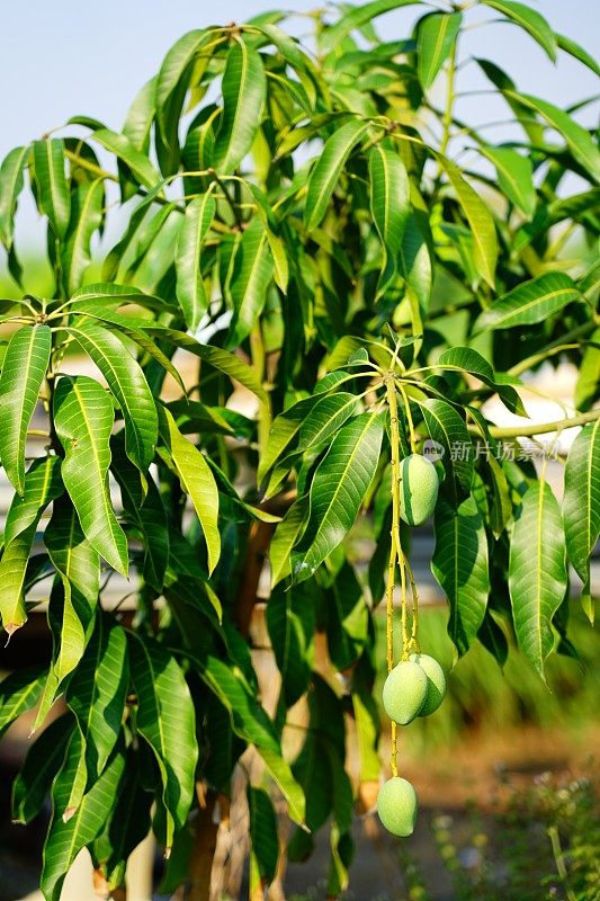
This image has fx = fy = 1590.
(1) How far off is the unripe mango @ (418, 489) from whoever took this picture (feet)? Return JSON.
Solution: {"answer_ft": 4.5}
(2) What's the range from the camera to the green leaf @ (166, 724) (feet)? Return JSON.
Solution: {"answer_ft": 5.4}
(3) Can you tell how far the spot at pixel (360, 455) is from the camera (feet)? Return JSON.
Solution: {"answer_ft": 4.7}
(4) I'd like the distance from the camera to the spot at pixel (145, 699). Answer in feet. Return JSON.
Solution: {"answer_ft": 5.4}
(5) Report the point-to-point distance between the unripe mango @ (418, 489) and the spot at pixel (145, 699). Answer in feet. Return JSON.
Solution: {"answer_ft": 1.5}
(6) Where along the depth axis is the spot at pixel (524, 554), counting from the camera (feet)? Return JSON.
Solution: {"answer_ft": 5.3}
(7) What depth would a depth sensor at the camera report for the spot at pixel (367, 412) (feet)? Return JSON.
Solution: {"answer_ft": 4.8}
